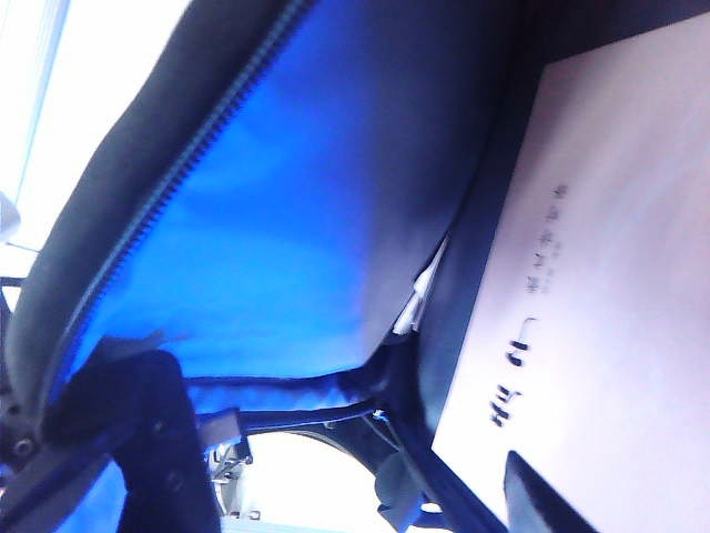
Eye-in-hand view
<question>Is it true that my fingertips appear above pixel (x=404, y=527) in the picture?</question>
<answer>Yes.</answer>
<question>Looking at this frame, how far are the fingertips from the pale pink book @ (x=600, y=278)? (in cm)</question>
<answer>Approximately 14.2 cm.</answer>
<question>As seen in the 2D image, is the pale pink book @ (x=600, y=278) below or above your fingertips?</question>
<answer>Above.</answer>
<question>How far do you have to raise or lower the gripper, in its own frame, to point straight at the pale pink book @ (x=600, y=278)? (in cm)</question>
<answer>Down 2.3 cm.</answer>
